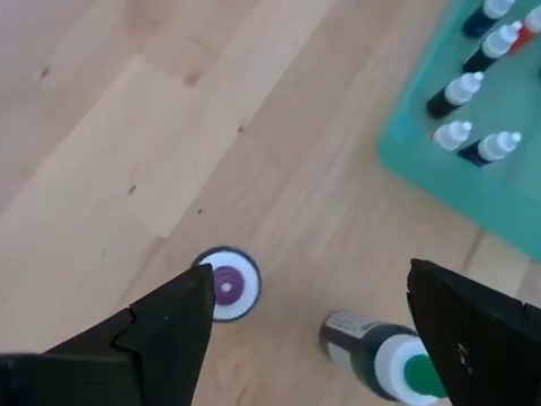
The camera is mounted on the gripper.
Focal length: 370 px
From the lens, the spot at pixel (x=145, y=149) is about 25 cm away.
distance from the purple-topped bottle at (x=229, y=281) to the spot at pixel (x=68, y=314) is roughly 14 cm
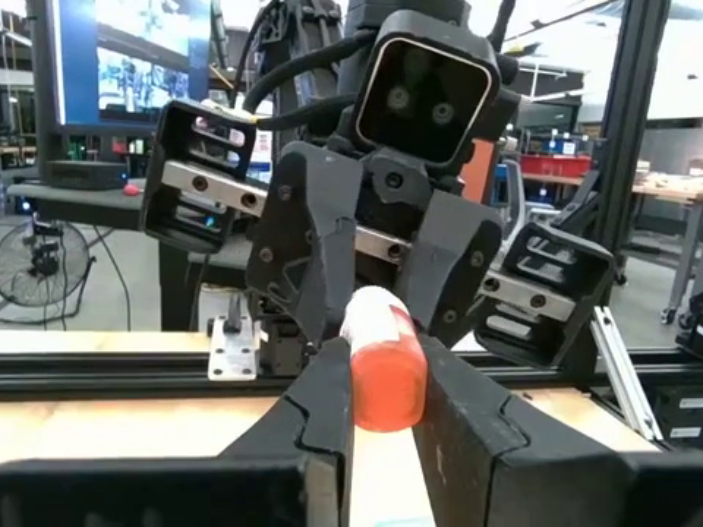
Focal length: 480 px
From the lens, the spot at pixel (x=75, y=109) is about 89 cm away.
distance from the orange collar at (x=388, y=372) to the spot at pixel (x=410, y=233) is roughly 11 cm
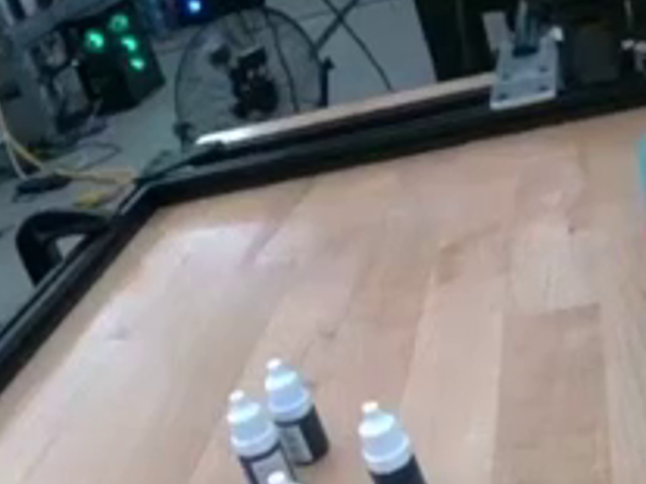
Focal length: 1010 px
From the lens, the spot at pixel (x=391, y=7) is about 371 cm away.
distance from the spot at pixel (x=138, y=366) to the spot at pixel (x=67, y=29) is roughly 432 cm
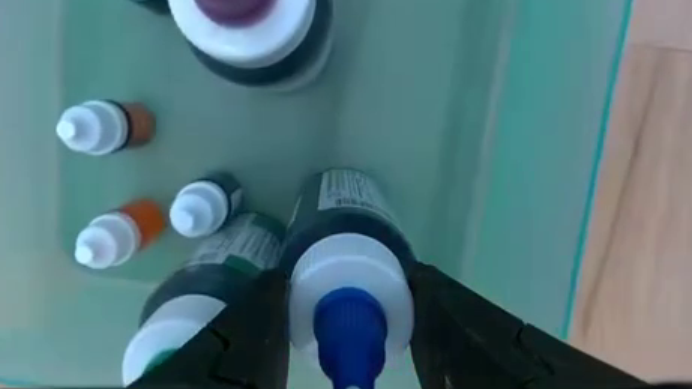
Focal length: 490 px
From the lens, the spot at pixel (x=500, y=159) is about 20 cm away.
distance from the spot at pixel (x=500, y=159) to the spot at pixel (x=449, y=179) is roughly 2 cm
